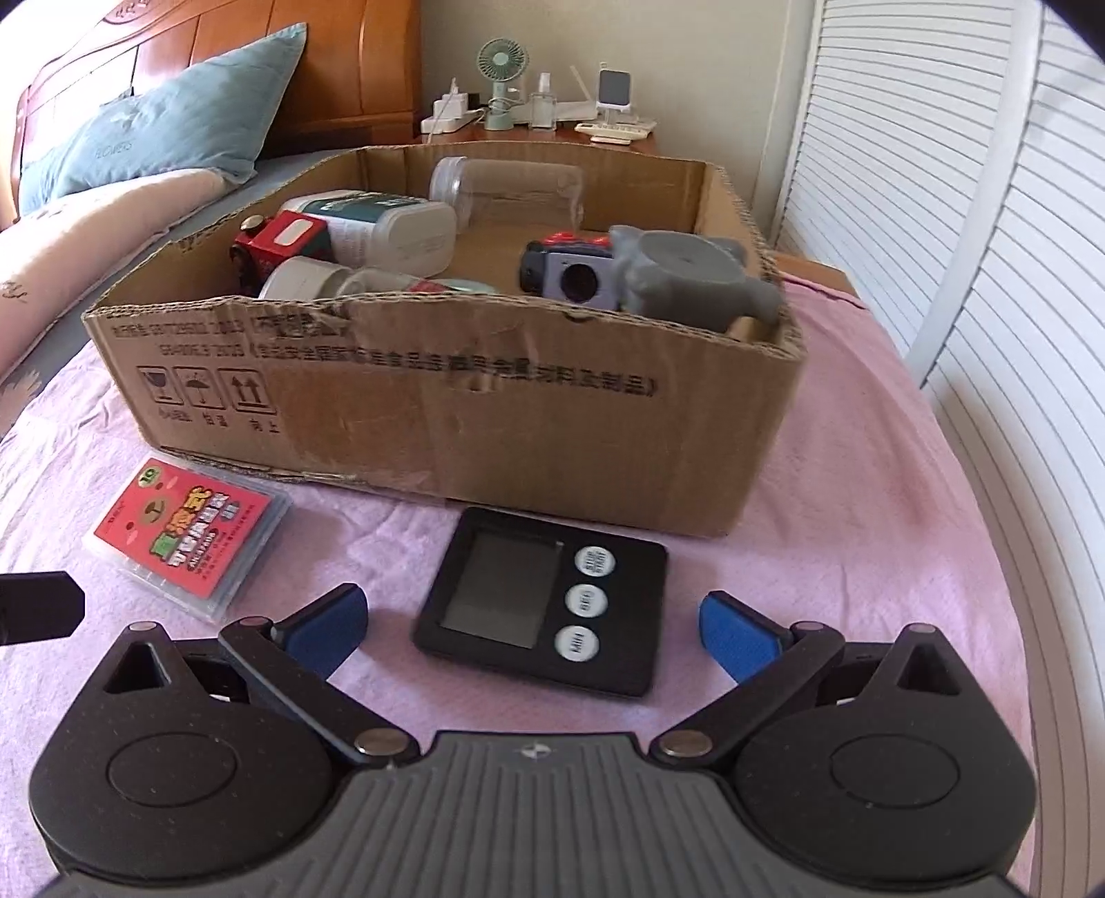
Q: Teleop here, how wide is the black timer at x=527, y=597 so I can set the jaws?
(a) 1.4cm (b) 6.8cm (c) 3.1cm (d) 14.7cm
A: (b)
Q: How far away from the viewer does the pink cloth at x=861, y=531 sit?
(a) 17.3cm (b) 10.9cm (c) 27.5cm
A: (a)
Q: Give the depth of the wooden nightstand at x=474, y=132 relative to the camera.
(a) 52.4cm (b) 85.3cm (c) 138.8cm (d) 225.9cm
A: (b)
